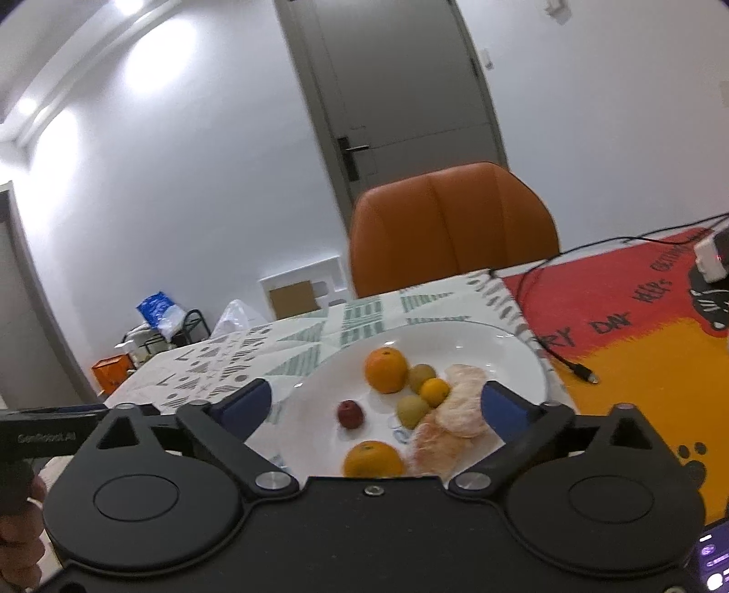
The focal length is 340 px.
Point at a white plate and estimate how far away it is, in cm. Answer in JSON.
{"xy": [315, 445], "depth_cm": 24.8}
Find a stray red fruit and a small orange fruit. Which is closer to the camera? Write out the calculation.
Stray red fruit: at (350, 414), depth ~ 26.7 cm
Small orange fruit: at (386, 365), depth ~ 29.4 cm
Comparison: 26.7 < 29.4
Closer: stray red fruit
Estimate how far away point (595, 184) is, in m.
0.858
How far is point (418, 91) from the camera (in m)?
1.428
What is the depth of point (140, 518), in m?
0.037
